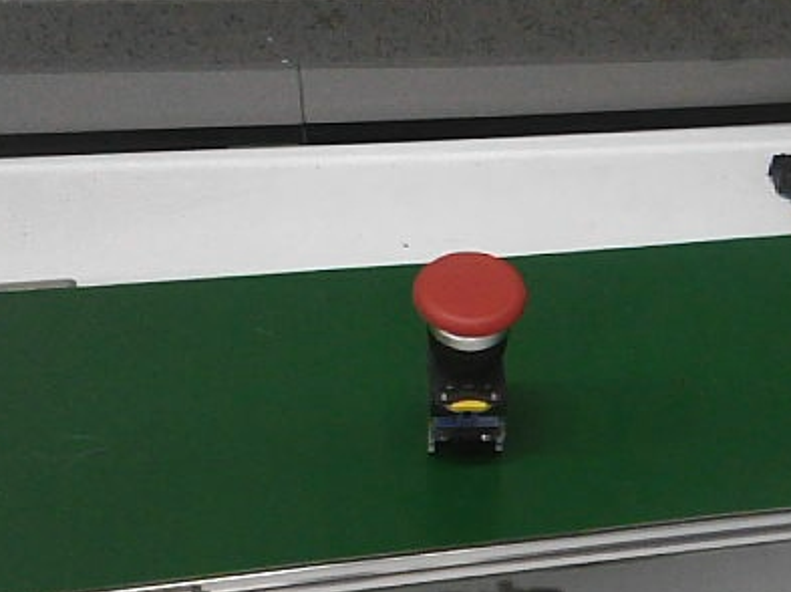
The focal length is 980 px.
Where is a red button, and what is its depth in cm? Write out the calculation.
Location: (471, 294)
Edge pixels: (413, 293), (526, 293)
Span in the image = 526 − 413 = 113 px
Real span ≈ 3.7 cm
Distance from the camera = focal length × real span ÷ span in the image = 980 × 3.7 ÷ 113 = 32.1 cm
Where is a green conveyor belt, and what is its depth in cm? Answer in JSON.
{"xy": [81, 439], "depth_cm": 37.5}
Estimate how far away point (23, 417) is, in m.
0.380
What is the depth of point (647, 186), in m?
0.593
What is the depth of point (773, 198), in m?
0.594
